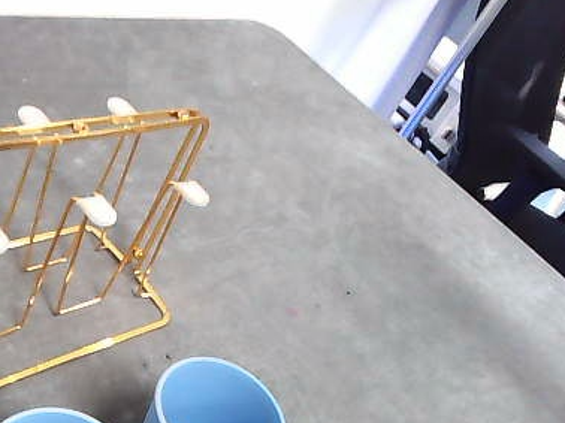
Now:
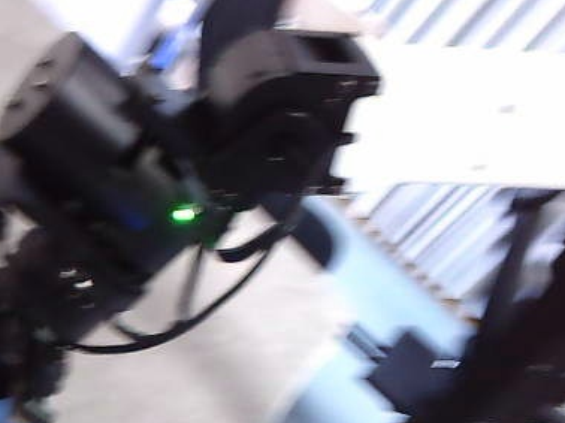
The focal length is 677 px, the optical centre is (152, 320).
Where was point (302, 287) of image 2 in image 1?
out of view
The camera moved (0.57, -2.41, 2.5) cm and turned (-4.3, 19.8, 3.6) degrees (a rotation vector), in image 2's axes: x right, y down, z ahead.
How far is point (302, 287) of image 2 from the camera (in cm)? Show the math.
Match in image 1: out of view, so can't triangulate
Depth ≈ 91.9 cm
